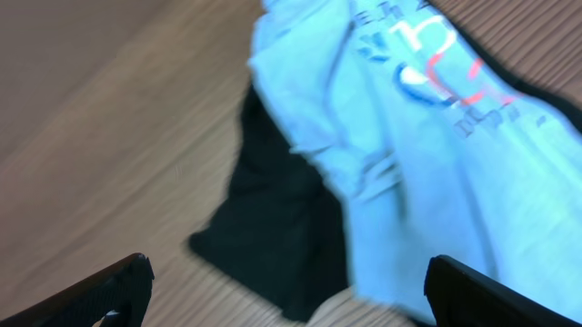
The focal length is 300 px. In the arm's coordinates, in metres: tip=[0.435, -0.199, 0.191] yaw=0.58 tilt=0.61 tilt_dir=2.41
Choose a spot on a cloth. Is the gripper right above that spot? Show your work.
Cloth: pixel (271, 239)
Spot straight below the gripper: (324, 230)
Error right in the image ~ -0.051 m
Error up in the image ~ -0.010 m
Image right, in the arm's axes = (cos(yaw), sin(yaw)) = (cos(0.58), sin(0.58)) = (0.836, 0.548)
Image up, in the arm's axes = (-sin(yaw), cos(yaw)) = (-0.548, 0.836)
Move = error right * image right + error up * image up = -0.051 * (0.836, 0.548) + (-0.010) * (-0.548, 0.836) = (-0.037, -0.036) m
Goal = tip + move = (0.435, -0.199) + (-0.037, -0.036) = (0.398, -0.235) m
Distance to move = sqrt((-0.037)**2 + (-0.036)**2) = 0.052 m
Lined up (within 0.02 m)? 0.052 >= 0.02, so no
